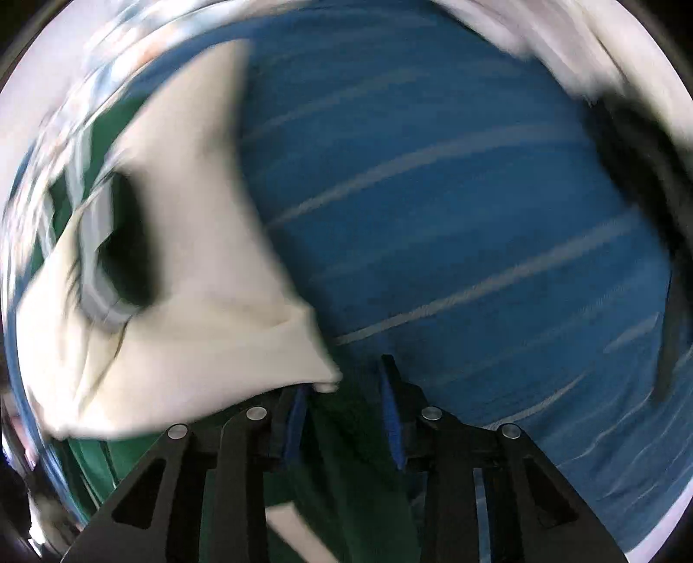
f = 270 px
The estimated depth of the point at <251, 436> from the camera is 6.4 centimeters.
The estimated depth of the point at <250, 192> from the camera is 10.9 centimeters.
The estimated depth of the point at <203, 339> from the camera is 9.9 centimeters.
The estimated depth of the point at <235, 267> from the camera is 10.1 centimeters.
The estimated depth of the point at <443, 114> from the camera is 9.6 centimeters.
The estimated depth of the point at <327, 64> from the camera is 10.2 centimeters.
